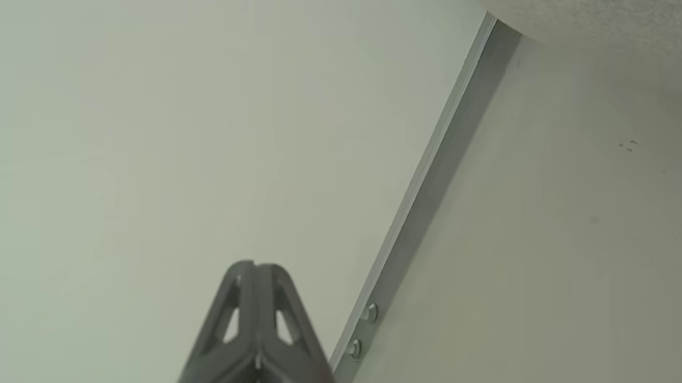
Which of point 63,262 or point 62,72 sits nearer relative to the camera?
point 62,72

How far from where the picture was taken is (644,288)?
52.6 centimetres

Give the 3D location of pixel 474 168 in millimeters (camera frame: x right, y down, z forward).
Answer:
(191, -31, 798)

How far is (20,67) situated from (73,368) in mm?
500

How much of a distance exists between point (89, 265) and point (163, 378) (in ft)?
0.85

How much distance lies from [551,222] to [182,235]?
48.6 cm

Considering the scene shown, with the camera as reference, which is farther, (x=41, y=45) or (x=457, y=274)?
(x=457, y=274)

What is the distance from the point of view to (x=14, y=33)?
1.859ft

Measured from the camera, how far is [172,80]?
0.64 m

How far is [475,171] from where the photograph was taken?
791mm

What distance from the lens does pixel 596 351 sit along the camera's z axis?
0.55 m

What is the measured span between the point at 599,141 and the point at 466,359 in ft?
1.03

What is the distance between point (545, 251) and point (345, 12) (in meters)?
0.38

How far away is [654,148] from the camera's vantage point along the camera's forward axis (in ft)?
1.82

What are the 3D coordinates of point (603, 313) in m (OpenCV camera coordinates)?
(0.260, 0.125, 0.556)

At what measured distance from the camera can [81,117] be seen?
62.9 cm

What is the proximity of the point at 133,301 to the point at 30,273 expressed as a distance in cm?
16.2

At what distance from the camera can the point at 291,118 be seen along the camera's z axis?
71.1 cm

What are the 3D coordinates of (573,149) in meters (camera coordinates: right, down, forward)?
(0.261, -0.045, 0.645)

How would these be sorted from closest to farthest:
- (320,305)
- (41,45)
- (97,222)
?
(41,45), (97,222), (320,305)

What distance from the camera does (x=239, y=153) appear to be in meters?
0.71

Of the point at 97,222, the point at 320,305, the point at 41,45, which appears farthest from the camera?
the point at 320,305

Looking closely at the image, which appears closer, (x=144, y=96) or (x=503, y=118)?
(x=144, y=96)
